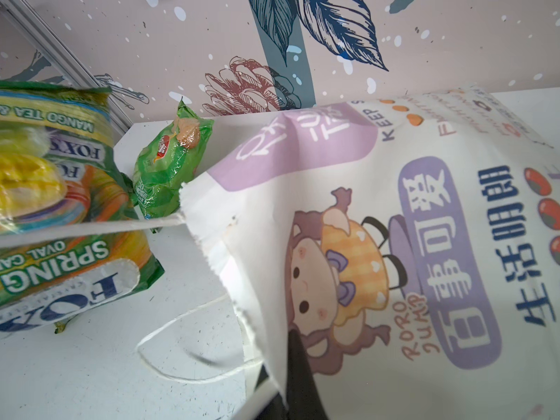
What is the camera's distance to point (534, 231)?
0.354 feet

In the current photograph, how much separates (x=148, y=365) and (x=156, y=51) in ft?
1.924

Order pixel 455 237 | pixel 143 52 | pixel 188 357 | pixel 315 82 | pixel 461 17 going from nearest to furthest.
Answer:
pixel 455 237
pixel 188 357
pixel 461 17
pixel 315 82
pixel 143 52

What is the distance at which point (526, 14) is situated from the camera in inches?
11.88

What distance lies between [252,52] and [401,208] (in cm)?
47.4

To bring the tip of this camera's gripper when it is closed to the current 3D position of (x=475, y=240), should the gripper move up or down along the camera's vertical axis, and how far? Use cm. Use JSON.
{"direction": "up", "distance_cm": 3.5}

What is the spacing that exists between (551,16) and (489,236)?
40.2 cm

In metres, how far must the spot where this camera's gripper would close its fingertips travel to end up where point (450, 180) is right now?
0.112

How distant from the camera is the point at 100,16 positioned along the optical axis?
517 mm

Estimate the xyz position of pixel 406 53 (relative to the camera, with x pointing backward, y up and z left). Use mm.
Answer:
(-384, 244, -212)

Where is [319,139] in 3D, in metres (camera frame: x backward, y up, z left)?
(-0.121, 0.034, -0.020)

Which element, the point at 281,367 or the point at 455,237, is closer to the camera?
the point at 281,367

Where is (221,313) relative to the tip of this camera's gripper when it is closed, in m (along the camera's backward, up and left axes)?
(-0.221, -0.079, 0.078)

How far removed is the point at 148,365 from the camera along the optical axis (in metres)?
0.307

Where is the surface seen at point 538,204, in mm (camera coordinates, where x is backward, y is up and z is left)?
(-111, 3, -126)

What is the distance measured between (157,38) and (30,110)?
1.622 ft

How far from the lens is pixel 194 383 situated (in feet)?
0.920

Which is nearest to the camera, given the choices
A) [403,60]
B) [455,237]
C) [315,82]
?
[455,237]

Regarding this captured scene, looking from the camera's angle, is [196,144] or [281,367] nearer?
[281,367]

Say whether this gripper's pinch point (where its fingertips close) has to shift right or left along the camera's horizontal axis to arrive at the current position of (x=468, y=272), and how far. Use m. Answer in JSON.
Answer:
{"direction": "right", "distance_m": 0.086}

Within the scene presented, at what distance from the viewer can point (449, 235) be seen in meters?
0.114

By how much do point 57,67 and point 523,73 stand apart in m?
1.005

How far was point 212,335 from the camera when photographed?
30.4 cm

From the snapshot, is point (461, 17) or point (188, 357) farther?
point (461, 17)

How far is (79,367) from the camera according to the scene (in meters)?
0.341

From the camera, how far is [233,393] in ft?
0.857

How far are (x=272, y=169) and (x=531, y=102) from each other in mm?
462
